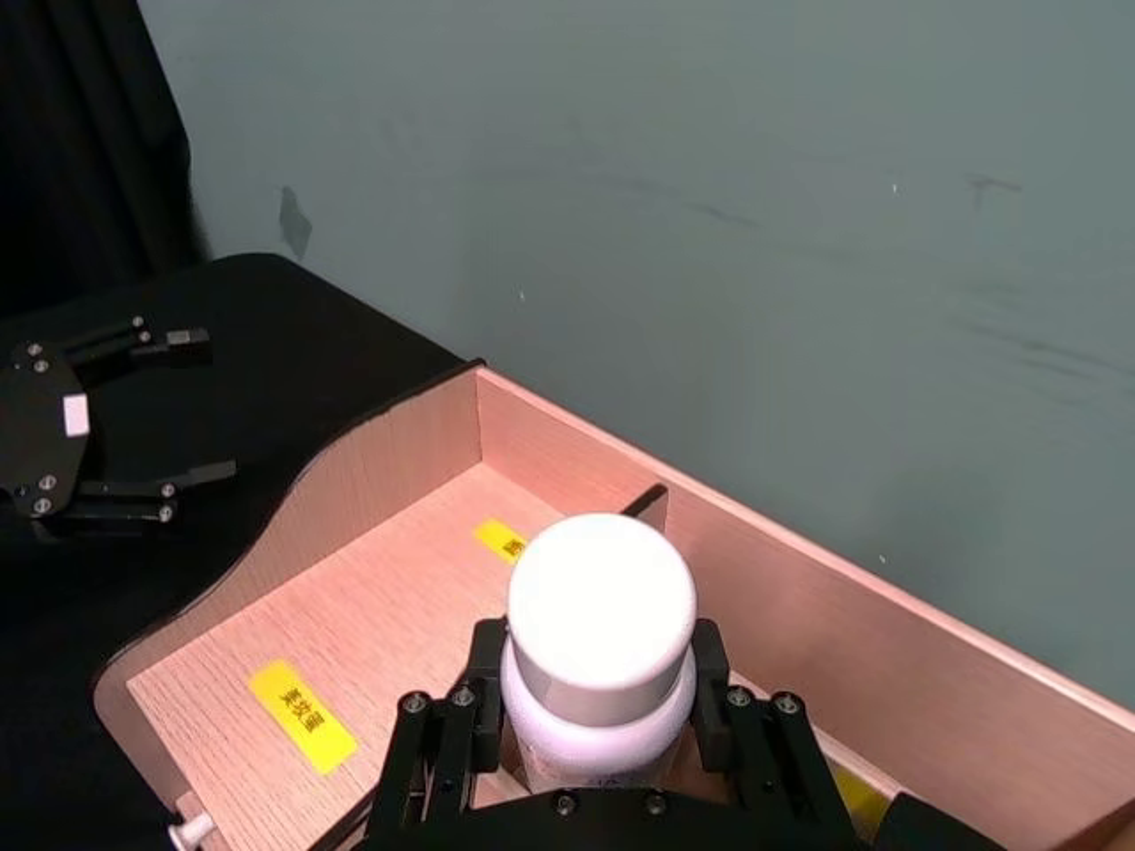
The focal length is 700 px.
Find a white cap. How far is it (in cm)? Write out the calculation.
Position in the image: (600, 593)
Edge pixels: (602, 515), (602, 724)
Size in the image = 724 − 515 = 209 px
Actual size ≈ 3.8 cm
Distance from the camera = focal length × actual size ÷ size in the image = 700 × 3.8 ÷ 209 = 12.7 cm
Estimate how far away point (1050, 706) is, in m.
0.191
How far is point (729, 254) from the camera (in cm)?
37.4
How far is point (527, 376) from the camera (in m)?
0.549
